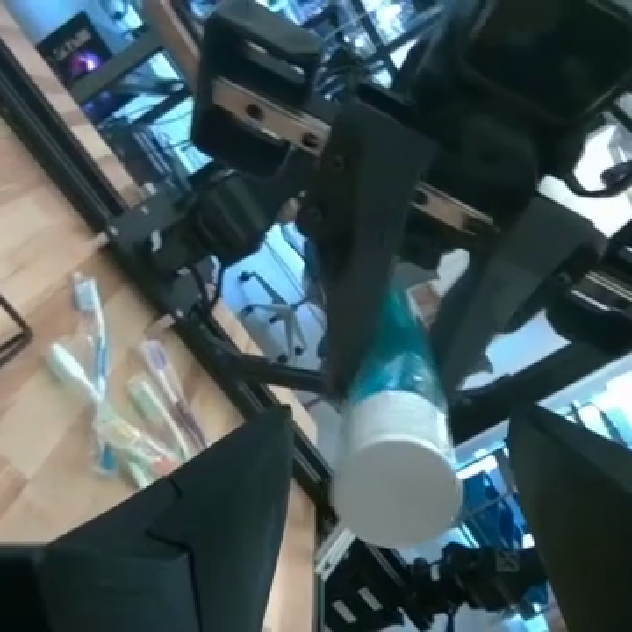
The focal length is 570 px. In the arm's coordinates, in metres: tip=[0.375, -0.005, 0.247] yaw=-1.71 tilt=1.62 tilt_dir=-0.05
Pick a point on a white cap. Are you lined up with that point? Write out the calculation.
White cap: pixel (397, 488)
Spot straight below the gripper: (409, 420)
Offset right in the image ≈ 0.004 m
Offset up in the image ≈ -0.015 m
Image right, in the arm's axes = (cos(yaw), sin(yaw)) = (cos(-1.71), sin(-1.71)) = (-0.139, -0.990)
Image up, in the arm's axes = (-sin(yaw), cos(yaw)) = (0.990, -0.139)
Move = offset right * image right + offset up * image up = 0.004 * (-0.139, -0.990) + (-0.015) * (0.990, -0.139) = (-0.015, -0.002) m
Goal = tip + move = (0.375, -0.005) + (-0.015, -0.002) = (0.360, -0.007) m
Distance to move = sqrt((-0.015)^2 + (-0.002)^2) = 0.015 m
Lined up (within 0.02 m)? 0.015 < 0.02, so yes
